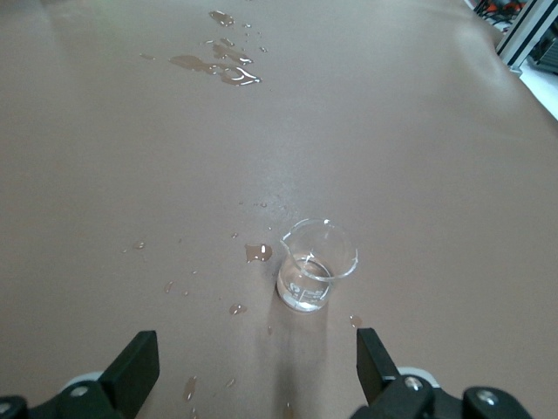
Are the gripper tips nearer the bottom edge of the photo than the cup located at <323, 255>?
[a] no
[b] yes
[b]
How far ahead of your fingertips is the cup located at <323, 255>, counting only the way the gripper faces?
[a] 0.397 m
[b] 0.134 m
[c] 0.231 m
[b]
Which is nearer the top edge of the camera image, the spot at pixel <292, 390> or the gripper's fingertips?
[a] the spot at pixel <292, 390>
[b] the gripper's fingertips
[b]
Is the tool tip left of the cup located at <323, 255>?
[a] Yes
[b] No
[a]
